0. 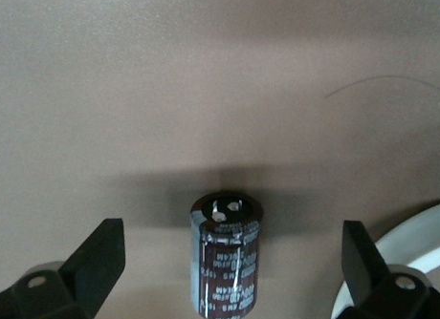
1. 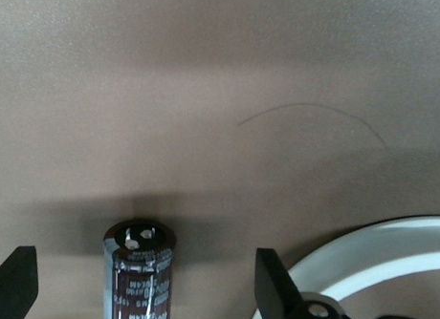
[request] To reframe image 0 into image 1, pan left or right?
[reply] Right
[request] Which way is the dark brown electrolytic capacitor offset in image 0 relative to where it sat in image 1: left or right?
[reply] Right
